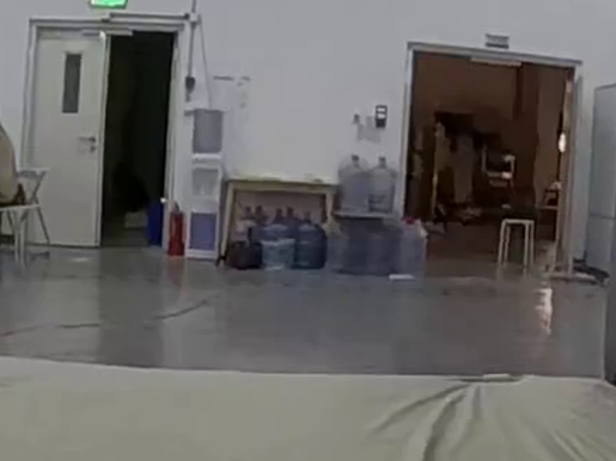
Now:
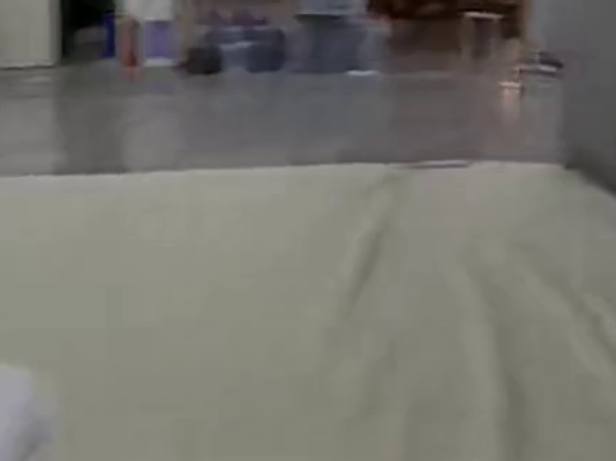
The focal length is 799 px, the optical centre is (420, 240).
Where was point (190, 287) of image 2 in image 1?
out of view
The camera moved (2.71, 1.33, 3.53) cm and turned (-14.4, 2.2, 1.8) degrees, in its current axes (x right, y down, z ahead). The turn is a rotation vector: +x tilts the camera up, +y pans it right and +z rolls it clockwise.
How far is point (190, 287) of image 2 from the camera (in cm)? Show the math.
In image 1: out of view, so can't triangulate
Depth ≈ 87.0 cm
